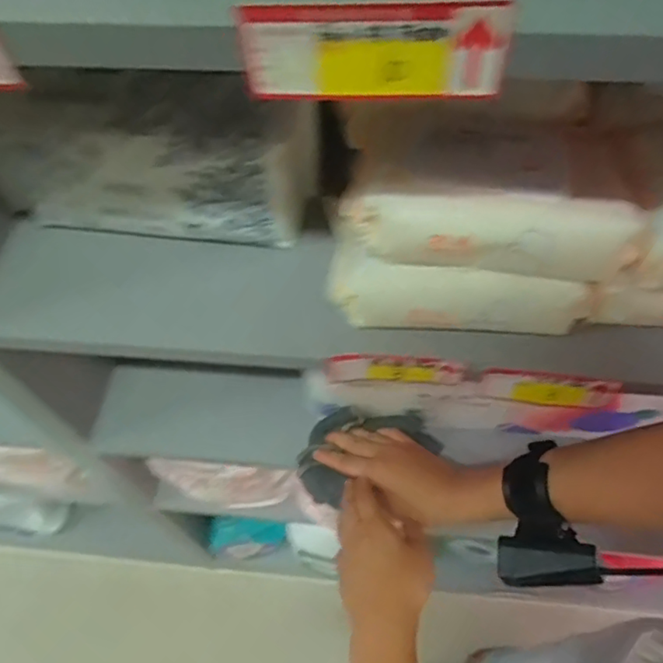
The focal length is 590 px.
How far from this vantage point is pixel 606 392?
40.1cm

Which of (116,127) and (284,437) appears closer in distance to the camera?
(116,127)

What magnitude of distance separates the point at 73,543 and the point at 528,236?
1262mm

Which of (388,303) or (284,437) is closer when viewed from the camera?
(388,303)

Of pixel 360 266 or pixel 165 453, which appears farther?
pixel 165 453

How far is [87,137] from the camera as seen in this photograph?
15.01 inches

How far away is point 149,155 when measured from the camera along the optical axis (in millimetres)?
386

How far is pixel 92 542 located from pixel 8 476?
56.7 cm

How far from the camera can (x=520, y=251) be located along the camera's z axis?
34.2cm

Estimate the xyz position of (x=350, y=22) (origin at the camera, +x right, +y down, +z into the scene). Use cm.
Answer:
(0.6, -10.2, 19.4)

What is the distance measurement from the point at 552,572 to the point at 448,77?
36.2 centimetres

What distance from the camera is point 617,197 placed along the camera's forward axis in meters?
0.343

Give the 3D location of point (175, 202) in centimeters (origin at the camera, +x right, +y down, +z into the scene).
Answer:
(-11.0, -9.1, 41.2)

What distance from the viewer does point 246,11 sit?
0.636ft

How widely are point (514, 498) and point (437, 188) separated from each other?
254 millimetres

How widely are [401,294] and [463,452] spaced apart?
0.968 ft

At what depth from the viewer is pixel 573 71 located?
203 millimetres

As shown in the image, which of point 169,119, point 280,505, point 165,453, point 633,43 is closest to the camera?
point 633,43

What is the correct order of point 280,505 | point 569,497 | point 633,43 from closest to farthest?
point 633,43, point 569,497, point 280,505

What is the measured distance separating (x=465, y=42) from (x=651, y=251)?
201 mm

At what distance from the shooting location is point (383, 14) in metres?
0.190

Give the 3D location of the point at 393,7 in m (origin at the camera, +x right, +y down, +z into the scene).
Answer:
(0.020, -0.104, 0.188)

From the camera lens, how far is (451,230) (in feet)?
1.108
